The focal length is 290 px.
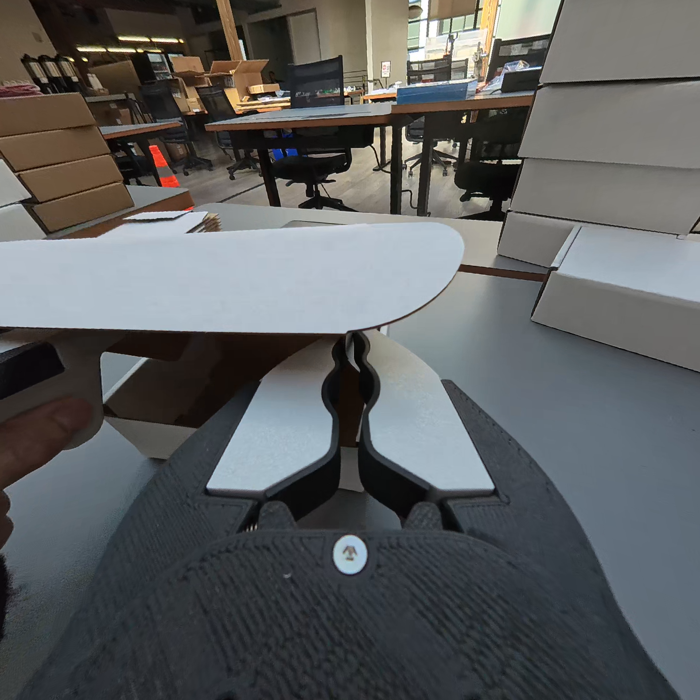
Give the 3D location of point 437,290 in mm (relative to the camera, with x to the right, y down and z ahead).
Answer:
(25, -17, 83)

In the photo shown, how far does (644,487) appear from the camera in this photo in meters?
0.162

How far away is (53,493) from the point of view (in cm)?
18.6

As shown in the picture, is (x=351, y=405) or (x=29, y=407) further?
(x=351, y=405)

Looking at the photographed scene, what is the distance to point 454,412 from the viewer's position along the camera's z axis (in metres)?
0.083

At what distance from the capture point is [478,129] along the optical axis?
1309 mm

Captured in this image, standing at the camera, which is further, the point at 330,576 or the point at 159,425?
the point at 159,425

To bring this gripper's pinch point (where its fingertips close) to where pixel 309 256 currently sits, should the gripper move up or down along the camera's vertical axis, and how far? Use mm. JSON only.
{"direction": "up", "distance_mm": 23}

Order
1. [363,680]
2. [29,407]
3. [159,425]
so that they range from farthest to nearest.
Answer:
[159,425] → [29,407] → [363,680]

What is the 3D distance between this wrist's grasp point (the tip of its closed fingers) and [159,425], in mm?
116

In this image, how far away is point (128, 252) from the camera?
0.361 feet

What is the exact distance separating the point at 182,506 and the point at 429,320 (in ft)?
0.856

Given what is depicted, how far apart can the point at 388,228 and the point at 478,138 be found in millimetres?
1649

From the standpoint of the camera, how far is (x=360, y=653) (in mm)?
40

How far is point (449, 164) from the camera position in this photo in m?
3.693

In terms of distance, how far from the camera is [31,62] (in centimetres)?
467.2

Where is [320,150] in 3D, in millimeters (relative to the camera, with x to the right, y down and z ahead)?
(-235, -1579, 2319)

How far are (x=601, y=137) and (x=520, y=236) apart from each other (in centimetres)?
10.5

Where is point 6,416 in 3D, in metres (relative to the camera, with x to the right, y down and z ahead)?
(-0.131, 0.025, 0.112)

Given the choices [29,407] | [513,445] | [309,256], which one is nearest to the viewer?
[513,445]

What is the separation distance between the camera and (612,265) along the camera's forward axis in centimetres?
23.5

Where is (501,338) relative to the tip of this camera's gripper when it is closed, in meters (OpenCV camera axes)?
(0.134, -0.003, 0.116)

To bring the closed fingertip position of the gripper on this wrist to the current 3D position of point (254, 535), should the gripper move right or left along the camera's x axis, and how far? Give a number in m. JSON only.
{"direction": "left", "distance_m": 0.017}

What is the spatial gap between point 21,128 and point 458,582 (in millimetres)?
763

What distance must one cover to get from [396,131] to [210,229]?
1605 mm

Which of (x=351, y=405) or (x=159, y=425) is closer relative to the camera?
(x=159, y=425)

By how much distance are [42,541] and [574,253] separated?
1.386 feet
